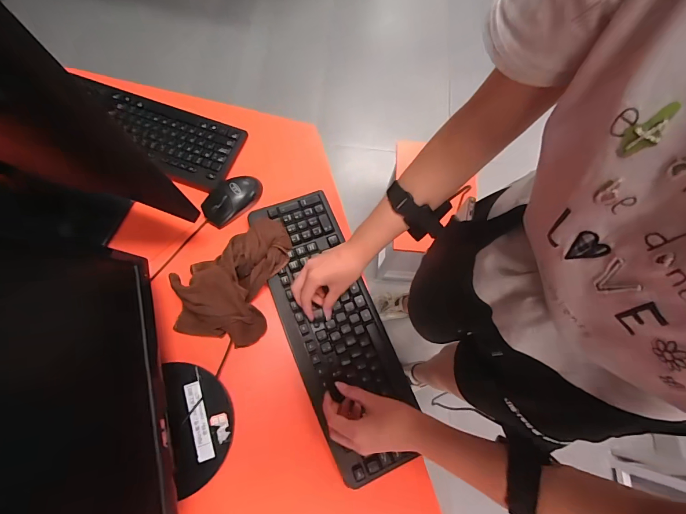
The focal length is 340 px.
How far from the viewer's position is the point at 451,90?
220.4cm

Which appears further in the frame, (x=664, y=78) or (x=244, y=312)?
(x=244, y=312)

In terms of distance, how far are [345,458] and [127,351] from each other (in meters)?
0.421

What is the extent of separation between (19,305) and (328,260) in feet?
1.652

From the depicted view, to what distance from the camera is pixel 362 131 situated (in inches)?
91.85

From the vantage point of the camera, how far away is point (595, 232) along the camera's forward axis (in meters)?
0.243

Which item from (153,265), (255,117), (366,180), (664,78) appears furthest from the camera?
(366,180)

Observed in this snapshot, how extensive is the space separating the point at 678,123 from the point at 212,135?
2.088ft

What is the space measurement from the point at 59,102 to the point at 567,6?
783mm

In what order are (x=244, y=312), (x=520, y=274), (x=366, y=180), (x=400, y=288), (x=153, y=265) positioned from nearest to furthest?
(x=520, y=274) → (x=244, y=312) → (x=153, y=265) → (x=400, y=288) → (x=366, y=180)

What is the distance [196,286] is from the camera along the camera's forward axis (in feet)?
1.528

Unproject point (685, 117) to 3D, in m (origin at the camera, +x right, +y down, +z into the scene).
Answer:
(0.175, -0.072, 0.181)

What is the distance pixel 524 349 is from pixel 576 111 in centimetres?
23.1

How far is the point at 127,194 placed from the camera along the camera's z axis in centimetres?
43.4

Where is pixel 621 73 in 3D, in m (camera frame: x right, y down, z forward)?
(0.164, -0.108, 0.207)

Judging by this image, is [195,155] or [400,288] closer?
[195,155]

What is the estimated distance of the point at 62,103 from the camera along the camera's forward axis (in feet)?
2.041

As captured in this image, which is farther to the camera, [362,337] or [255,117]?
[255,117]

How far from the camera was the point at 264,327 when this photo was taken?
53.5 cm

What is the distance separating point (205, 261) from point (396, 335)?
0.919 meters

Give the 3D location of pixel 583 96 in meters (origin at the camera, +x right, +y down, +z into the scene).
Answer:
(0.159, -0.106, 0.232)

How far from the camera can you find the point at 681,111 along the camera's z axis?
0.595 feet

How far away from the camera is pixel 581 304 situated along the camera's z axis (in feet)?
0.912
